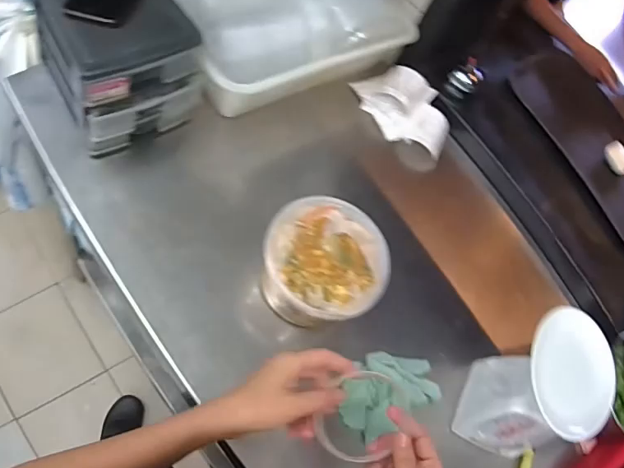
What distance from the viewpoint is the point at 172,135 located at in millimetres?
696

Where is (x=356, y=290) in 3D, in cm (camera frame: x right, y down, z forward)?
(5.2, 6.4, 57.6)

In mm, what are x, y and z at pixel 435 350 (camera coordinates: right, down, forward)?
(176, 160, 679)

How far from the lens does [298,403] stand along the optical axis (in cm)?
41.8

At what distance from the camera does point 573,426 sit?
48.2 centimetres

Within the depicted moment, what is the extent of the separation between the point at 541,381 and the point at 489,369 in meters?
0.13

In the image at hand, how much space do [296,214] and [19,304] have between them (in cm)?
107.5

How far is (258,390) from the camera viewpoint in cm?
41.3

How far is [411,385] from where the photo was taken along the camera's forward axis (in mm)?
590

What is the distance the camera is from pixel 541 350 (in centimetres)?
52.3

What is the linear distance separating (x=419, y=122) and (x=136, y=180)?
0.45m

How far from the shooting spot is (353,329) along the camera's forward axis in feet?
2.19

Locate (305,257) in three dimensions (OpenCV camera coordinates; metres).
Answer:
(-0.007, 0.027, 0.575)

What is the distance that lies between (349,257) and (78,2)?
450 mm

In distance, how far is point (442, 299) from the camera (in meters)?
0.71

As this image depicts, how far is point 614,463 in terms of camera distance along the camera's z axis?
24.20 inches
